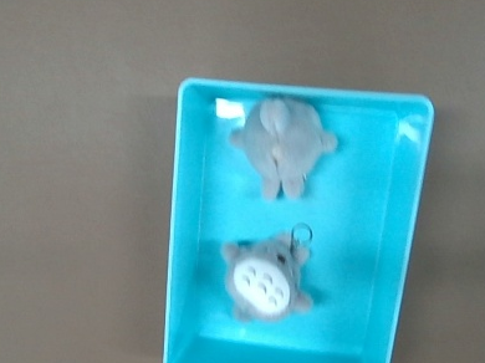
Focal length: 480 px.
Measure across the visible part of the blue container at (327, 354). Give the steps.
Real size ≈ 24.5 cm
Edges: (170, 233), (409, 252)
Size in the image = √((409 − 170)² + (252 − 233)²) = 240 px
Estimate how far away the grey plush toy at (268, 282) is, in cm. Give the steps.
Real size ≈ 9.2 cm
Edges: (264, 241), (273, 320)
Size in the image = √((273 − 264)² + (320 − 241)²) = 80 px
Distance = focal length × real size / size in the image = 480 × 9.2 / 80 = 55.2 cm
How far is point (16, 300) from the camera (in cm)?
64.7
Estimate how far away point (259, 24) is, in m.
0.54
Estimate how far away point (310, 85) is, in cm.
54.7
